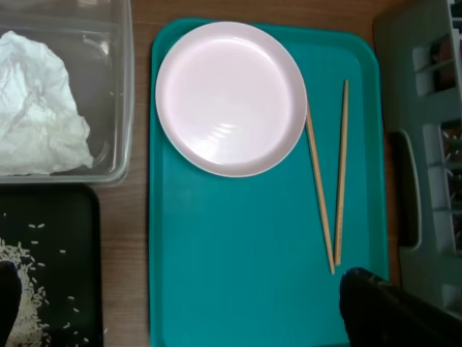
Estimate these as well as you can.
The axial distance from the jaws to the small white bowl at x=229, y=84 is 34 centimeters.
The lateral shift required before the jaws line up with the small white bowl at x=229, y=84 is 6 centimeters right.
